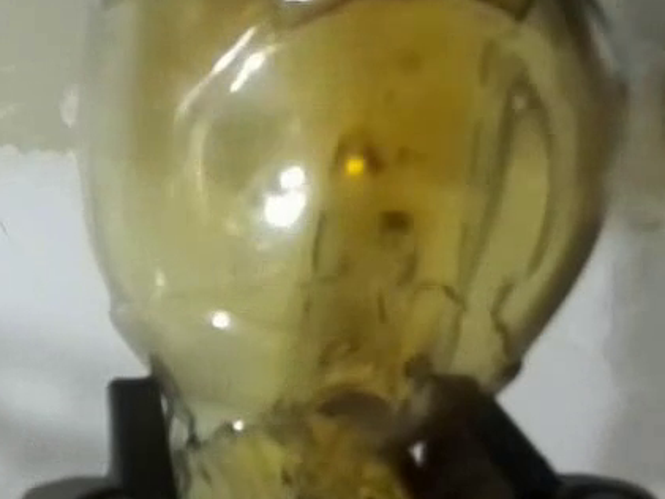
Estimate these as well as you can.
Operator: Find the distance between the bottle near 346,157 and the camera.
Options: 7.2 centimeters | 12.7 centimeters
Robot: 12.7 centimeters
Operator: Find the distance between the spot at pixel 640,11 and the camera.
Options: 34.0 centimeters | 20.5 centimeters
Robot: 34.0 centimeters
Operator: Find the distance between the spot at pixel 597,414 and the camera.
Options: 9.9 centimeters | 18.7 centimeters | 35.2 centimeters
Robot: 35.2 centimeters
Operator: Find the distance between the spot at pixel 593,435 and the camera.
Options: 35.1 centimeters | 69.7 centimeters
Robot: 35.1 centimeters
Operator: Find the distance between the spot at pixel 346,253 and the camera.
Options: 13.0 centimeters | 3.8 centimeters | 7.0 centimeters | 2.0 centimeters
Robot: 13.0 centimeters
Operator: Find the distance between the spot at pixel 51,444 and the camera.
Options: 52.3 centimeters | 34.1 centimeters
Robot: 34.1 centimeters
